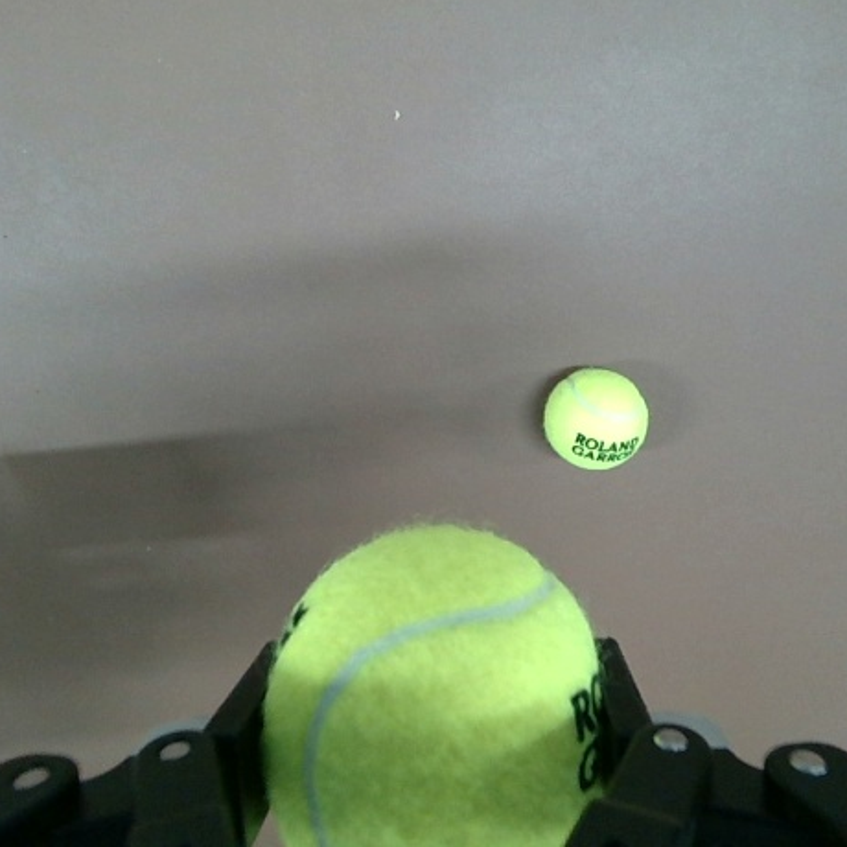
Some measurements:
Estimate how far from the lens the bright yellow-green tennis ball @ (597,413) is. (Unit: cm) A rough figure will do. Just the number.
45
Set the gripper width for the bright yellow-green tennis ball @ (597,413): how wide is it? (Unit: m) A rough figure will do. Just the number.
0.07
